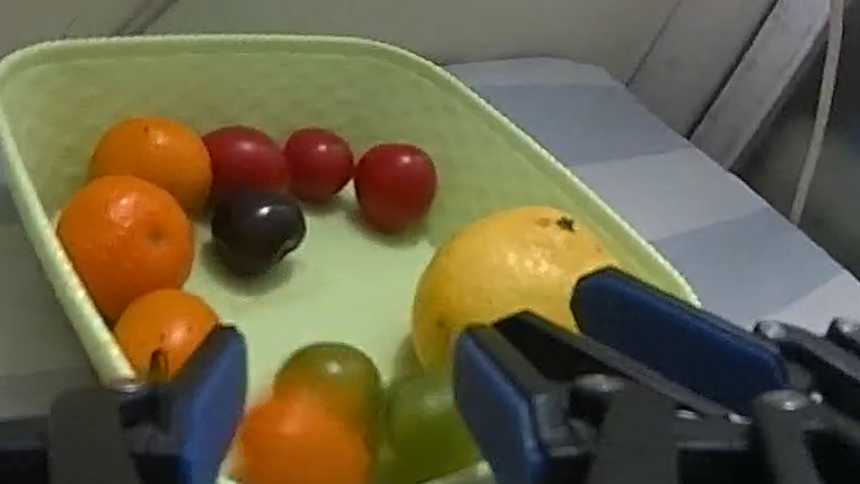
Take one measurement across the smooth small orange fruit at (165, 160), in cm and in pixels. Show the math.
Real size ≈ 3.4 cm
Opposite edges: (101, 137), (212, 177)
Size in pixels = √((212 − 101)² + (177 − 137)²) = 118 px
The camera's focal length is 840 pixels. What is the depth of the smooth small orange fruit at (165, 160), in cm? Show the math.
Depth = focal length × real size ÷ size in pixels = 840 × 3.4 ÷ 118 = 24.2 cm
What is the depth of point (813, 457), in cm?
8.1
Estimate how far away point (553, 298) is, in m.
0.207
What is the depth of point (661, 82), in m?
0.584
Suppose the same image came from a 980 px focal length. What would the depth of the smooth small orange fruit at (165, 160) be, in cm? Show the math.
Depth = focal length × real size ÷ size in pixels = 980 × 3.4 ÷ 118 = 28.2 cm
